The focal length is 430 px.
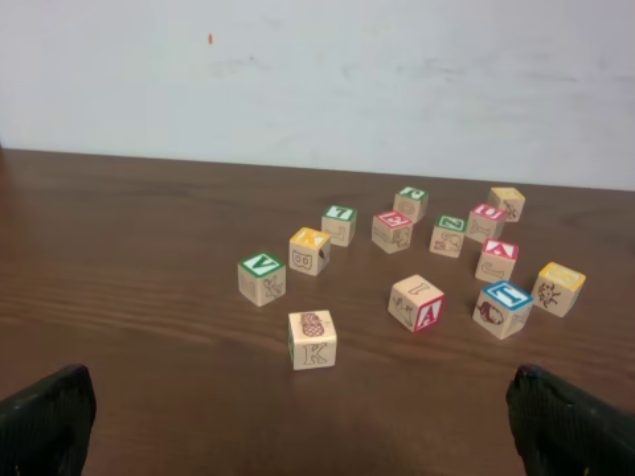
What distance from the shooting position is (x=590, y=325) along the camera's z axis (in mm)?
365

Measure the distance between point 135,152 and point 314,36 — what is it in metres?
0.31

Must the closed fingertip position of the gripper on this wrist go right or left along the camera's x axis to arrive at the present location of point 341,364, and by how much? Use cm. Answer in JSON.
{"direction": "right", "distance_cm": 2.3}

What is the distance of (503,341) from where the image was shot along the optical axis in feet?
1.13

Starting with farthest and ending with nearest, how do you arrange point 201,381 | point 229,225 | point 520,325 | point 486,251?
point 229,225
point 486,251
point 520,325
point 201,381

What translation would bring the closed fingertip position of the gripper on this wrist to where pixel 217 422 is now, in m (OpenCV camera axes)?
(-0.058, 0.083, 0.174)

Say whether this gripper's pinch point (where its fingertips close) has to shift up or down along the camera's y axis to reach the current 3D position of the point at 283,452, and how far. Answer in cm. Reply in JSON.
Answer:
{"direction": "down", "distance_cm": 9.4}

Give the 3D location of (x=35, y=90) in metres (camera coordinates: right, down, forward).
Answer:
(-0.410, -0.214, 0.601)

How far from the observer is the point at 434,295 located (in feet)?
1.12

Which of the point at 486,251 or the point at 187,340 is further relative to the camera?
the point at 486,251

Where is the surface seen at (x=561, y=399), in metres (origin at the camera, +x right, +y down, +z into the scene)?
(0.045, 0.030, 0.080)

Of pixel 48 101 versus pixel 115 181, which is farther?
pixel 48 101

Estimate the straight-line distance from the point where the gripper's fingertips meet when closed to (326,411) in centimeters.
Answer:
20.2

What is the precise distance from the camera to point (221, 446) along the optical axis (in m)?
0.26

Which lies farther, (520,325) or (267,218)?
(267,218)

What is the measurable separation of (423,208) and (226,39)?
32.9cm

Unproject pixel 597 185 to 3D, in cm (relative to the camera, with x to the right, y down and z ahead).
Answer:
(38.6, -7.2, 60.8)

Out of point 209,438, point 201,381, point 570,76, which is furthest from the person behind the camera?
point 570,76

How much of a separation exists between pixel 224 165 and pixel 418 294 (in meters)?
0.38

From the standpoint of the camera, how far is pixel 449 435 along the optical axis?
272 mm

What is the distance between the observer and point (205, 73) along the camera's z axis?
0.57 meters

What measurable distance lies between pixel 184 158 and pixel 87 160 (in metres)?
0.14

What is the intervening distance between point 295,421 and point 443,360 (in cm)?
12.2

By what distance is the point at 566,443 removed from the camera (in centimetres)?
7.8

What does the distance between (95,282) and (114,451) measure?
0.579 feet

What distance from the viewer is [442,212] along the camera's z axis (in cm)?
52.5

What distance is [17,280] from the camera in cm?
37.5
